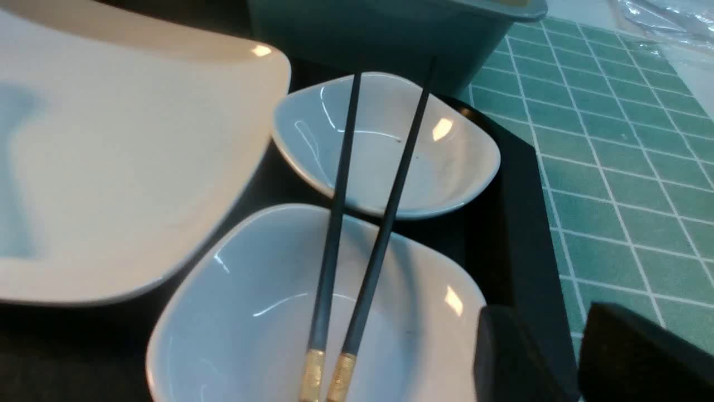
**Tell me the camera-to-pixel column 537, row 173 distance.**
about 0.311 meters

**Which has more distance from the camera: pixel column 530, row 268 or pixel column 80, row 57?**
pixel column 80, row 57

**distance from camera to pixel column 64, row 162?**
about 0.261 meters

